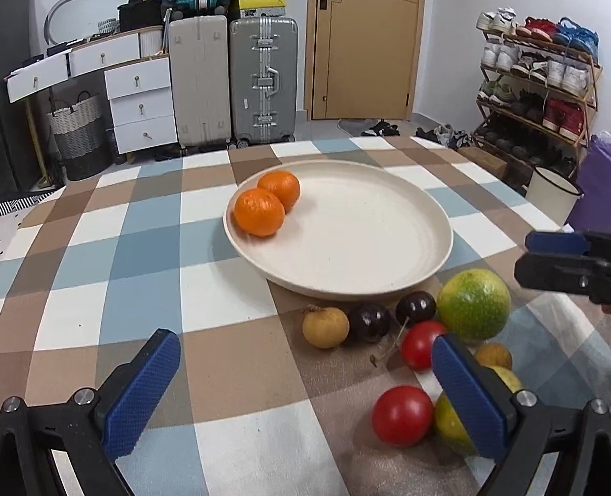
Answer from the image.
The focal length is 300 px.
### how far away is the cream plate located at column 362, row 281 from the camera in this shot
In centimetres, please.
roughly 24.6 centimetres

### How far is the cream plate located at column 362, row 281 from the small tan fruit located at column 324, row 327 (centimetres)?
roughly 7.4 centimetres

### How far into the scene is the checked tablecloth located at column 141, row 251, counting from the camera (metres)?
roughly 0.268 metres

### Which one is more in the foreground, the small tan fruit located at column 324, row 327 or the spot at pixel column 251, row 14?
the small tan fruit located at column 324, row 327

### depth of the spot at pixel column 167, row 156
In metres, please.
roughly 1.636 metres

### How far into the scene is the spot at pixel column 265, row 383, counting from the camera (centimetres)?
roughly 17.7 centimetres

